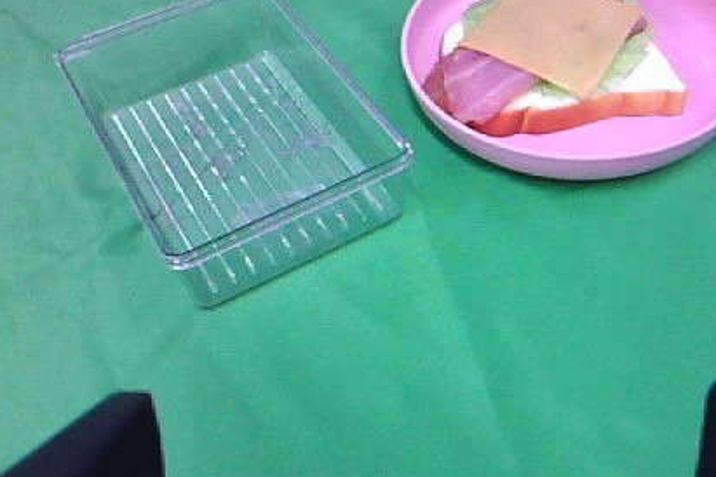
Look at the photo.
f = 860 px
Please say if the cheese located at (556, 32) is on the left or right of the tool.
Answer: right
In the direction the gripper is pointing, how far off is the cheese located at (556, 32), in cm? Number only.
Answer: 43
